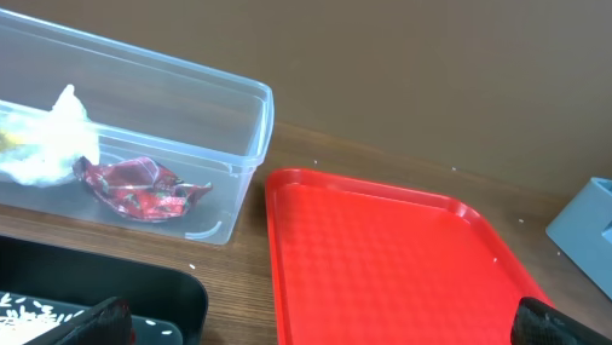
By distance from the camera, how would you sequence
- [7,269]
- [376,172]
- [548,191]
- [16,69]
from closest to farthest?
[7,269], [16,69], [376,172], [548,191]

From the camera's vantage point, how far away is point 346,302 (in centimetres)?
33.6

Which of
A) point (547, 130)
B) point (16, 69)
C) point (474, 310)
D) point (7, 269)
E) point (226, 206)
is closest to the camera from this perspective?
point (7, 269)

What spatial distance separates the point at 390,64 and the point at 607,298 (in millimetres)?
425

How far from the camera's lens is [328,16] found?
547 mm

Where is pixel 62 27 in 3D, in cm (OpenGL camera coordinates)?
(-24.6, 14.7, -40.8)

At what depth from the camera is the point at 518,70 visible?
23.43 inches

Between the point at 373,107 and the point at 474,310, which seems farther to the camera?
the point at 373,107

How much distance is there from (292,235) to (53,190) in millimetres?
204

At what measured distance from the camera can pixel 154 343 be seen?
256 millimetres

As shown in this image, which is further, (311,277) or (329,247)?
(329,247)

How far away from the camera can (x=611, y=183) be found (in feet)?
1.755

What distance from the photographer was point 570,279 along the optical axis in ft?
1.580

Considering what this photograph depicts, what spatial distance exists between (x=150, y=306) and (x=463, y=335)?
26.3 centimetres

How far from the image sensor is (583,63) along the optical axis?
592 mm

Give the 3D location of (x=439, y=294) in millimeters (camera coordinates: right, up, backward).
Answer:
(132, -121, -379)

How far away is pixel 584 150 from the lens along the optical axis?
673mm

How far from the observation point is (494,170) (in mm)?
686

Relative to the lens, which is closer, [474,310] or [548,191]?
[474,310]

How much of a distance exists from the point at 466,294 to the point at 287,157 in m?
0.276

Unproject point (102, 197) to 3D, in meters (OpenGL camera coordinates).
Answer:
(-0.160, -0.020, -0.316)

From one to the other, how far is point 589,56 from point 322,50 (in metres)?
0.418

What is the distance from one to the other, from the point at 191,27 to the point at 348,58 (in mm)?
225
